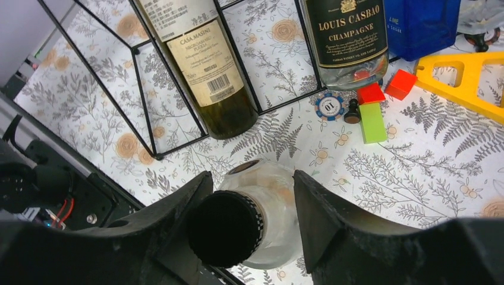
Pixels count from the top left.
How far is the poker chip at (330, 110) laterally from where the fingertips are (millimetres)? Right by 104 millimetres.
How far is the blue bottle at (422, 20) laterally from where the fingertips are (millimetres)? Right by 195 millimetres.
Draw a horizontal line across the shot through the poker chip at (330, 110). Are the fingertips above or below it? Below.
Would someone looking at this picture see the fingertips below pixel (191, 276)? No.
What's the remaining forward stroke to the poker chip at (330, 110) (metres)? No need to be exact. 0.18 metres.
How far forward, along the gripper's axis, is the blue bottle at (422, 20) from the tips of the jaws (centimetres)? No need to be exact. 22 centimetres.
